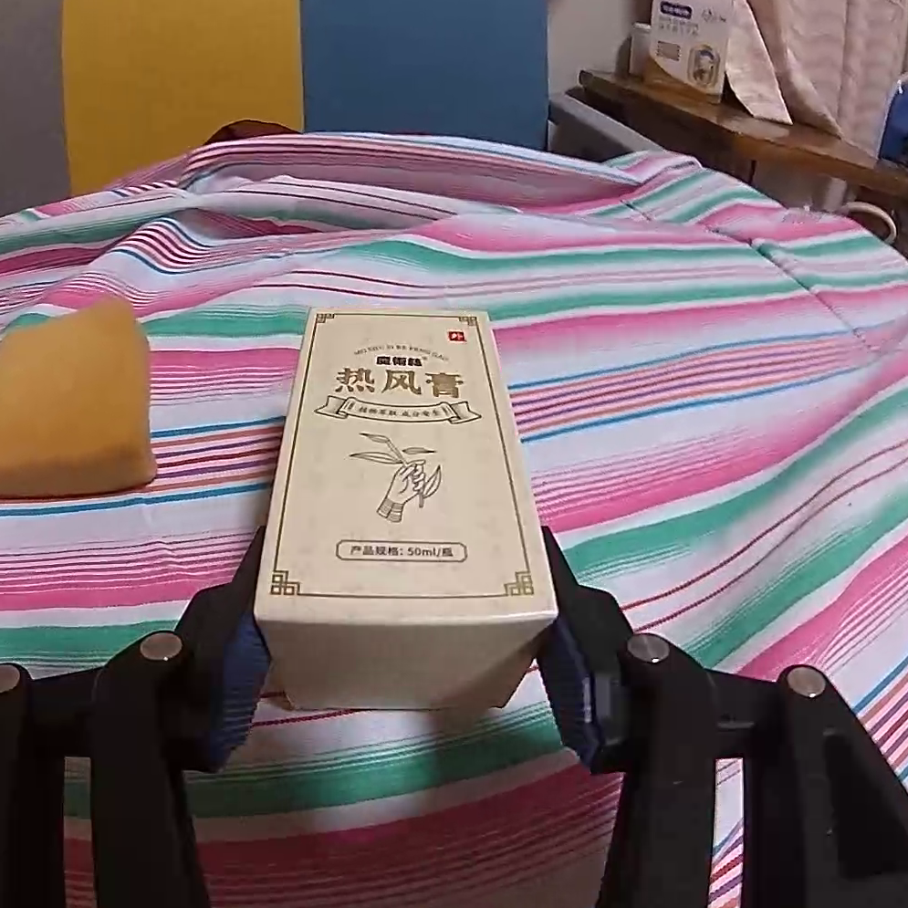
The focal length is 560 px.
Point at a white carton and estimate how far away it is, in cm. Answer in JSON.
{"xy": [406, 578], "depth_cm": 9.0}
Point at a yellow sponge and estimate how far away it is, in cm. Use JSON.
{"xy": [61, 408], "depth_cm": 15.4}
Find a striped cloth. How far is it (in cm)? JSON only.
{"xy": [791, 454], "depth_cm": 18.1}
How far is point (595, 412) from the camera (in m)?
0.200
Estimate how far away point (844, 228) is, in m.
0.369
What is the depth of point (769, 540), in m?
0.145
